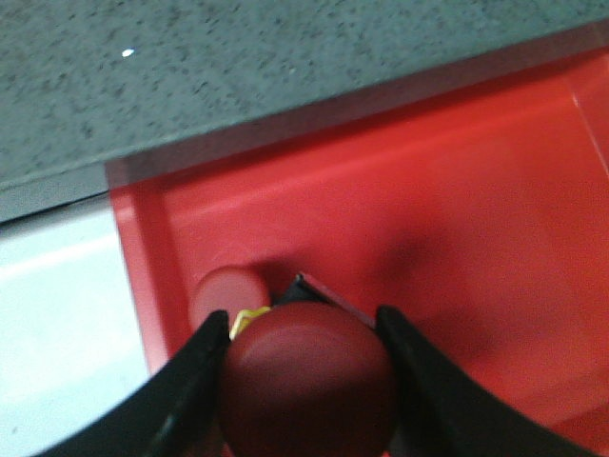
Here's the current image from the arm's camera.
Question: What's the depth to the red button @ (306, 376)? Answer in a sentence.
Answer: It's about 3.4 inches away.

Question: Depth reading at the red tray @ (457, 220)? Tell me briefly.
Answer: 11.9 inches, roughly.

Question: Estimate how far the red tray @ (457, 220) lies from the red button @ (306, 376) in the physical scene. Tell me briefly.
Answer: Close to 9.4 inches.

